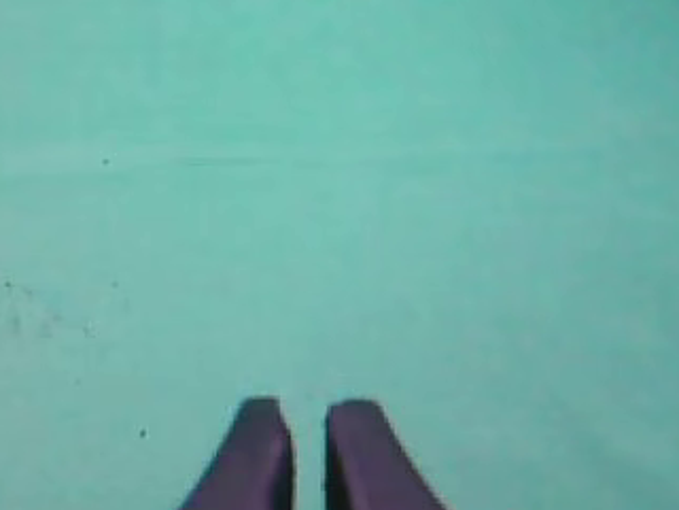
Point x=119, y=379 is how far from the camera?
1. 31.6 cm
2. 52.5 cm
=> 1
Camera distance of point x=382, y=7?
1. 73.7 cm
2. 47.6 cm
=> 2
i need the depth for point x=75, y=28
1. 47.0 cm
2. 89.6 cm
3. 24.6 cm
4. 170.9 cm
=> 1
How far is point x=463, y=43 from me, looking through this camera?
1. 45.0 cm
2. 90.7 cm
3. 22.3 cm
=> 1
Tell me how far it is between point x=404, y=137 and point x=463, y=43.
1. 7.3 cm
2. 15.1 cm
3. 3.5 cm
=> 1
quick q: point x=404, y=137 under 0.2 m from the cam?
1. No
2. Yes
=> 1
